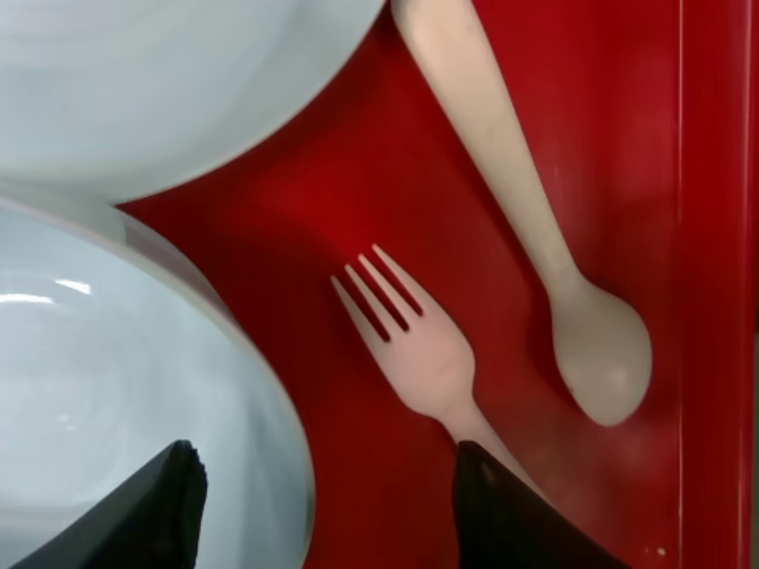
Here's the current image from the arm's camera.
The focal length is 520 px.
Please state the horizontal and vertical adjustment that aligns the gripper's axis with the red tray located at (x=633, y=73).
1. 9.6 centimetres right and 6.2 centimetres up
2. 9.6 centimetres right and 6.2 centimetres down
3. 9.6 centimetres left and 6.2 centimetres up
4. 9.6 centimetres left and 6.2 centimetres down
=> 1.
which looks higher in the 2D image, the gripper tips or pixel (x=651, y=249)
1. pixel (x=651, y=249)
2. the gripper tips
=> 1.
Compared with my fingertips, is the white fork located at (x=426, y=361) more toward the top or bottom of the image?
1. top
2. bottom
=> 1.
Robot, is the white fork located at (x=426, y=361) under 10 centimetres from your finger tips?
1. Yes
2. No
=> 1.
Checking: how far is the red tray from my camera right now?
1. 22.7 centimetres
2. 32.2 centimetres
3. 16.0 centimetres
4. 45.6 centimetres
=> 3.
